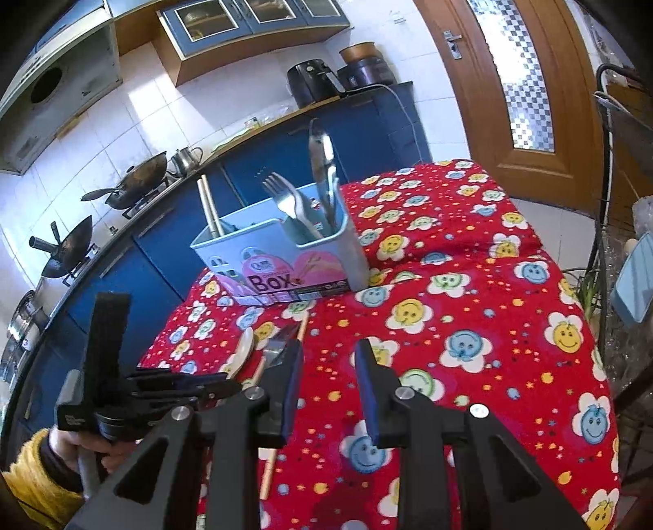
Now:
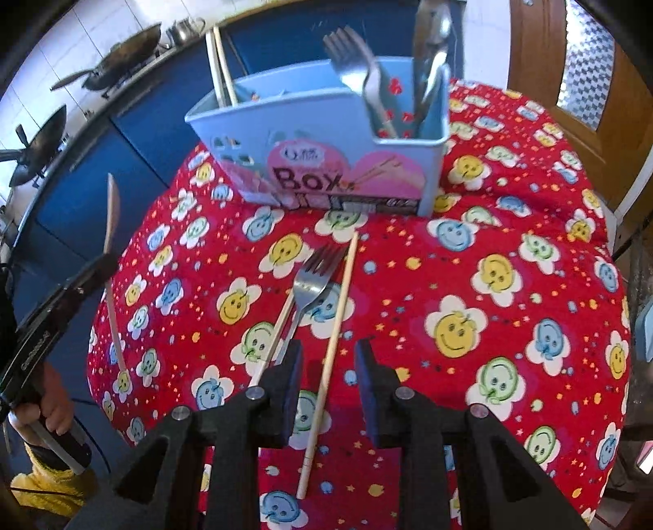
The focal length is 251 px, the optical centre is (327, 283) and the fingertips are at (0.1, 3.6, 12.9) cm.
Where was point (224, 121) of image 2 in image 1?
[215, 247]
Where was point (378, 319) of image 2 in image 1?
[318, 363]
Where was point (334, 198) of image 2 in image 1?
[292, 292]
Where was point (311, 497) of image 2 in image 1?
[272, 498]
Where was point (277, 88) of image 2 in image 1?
[246, 220]
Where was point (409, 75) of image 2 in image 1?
[317, 193]
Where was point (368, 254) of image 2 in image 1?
[314, 324]
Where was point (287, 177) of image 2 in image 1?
[258, 281]
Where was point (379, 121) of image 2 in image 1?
[308, 230]
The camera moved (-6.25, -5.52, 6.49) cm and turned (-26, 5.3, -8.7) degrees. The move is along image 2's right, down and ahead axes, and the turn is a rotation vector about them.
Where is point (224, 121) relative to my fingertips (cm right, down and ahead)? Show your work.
Same point in image 1: (215, 247)
Lens distortion: too large to triangulate
Depth by eye ≈ 13.5 cm
Right of the camera ≈ -7.0 cm
Down from the camera ≈ -11.1 cm
From the fingertips = (right, down, depth) - fingertips = (-7.0, -11.1, 13.5) - (0.1, 3.6, 12.9) = (-7.1, -14.7, 0.6) cm
Between the fingers? no
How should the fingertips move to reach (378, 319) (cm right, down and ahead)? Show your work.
Same point in image 1: (318, 363)
Lens distortion: small
Without the rotation = (318, 363) rotated by (26, -5.3, 8.7) degrees = (292, 243)
Disparity in x = 292 - 378 = -86 px
Pixels from centre = 292 - 327 = -35 px
Depth = (focal length · move right - pixels from centre · move ahead) / disparity = (251 · (-6.25) - (-35) · 6.49) / (-86) = (-1568.75 - (-227.15)) / (-86) = -1341.6 / (-86) = 15.6 cm
Right of the camera = (x - centre x) · depth / focal length = (378 - 327) · 15.6 / 251 = 3.2 cm
Down from the camera = (y - centre y) · depth / focal length = (319 - 283) · 15.6 / 251 = 2.2 cm
From the fingertips = (right, down, depth) - fingertips = (3.2, 2.2, 15.6) - (0.1, 3.6, 12.9) = (3.1, -1.4, 2.7) cm
Between the fingers? no
